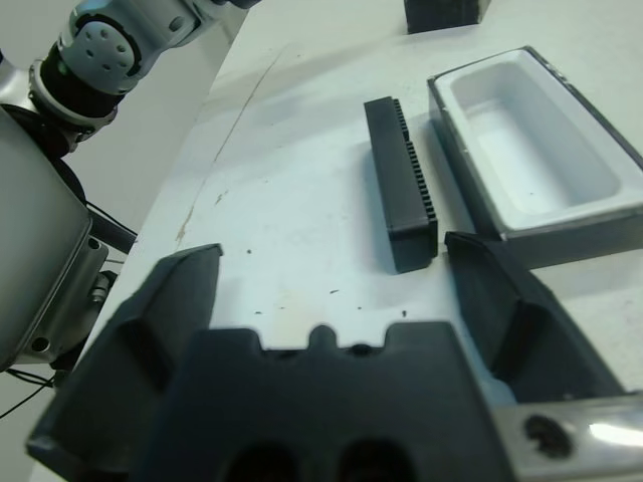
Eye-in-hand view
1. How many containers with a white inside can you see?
There is one container with a white inside.
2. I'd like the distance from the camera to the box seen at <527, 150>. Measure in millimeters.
129 millimetres
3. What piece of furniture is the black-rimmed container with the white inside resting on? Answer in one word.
Table
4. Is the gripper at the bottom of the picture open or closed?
The gripper is open, with its two black fingers spread apart.
